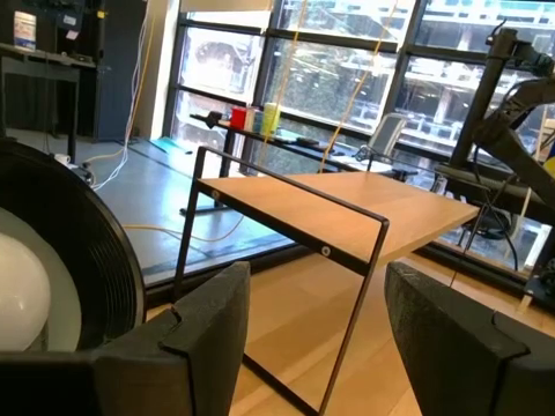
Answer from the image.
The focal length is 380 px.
the spot at (301, 215) observed depth	1 foot.
range to the spot at (90, 61)	8 feet.
closer one (the spot at (29, 105), the spot at (357, 364))	The spot at (357, 364).
camera depth of the spot at (460, 65)	10 feet.
camera proximity the spot at (371, 227) vs the spot at (53, 101)	The spot at (371, 227).
the spot at (53, 101) to the spot at (301, 215) straight line	11 feet.
